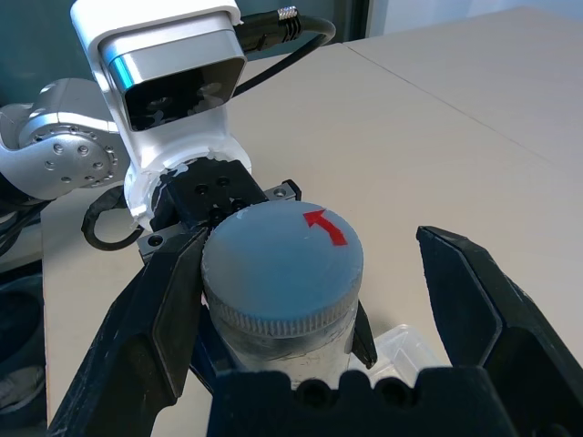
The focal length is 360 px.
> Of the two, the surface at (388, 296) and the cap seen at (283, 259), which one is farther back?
surface at (388, 296)
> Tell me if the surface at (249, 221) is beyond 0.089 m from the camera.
Yes.
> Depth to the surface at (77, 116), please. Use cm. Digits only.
19.0
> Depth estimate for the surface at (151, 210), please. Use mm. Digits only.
174
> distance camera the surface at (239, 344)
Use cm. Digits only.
11.0
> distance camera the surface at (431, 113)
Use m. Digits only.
0.577
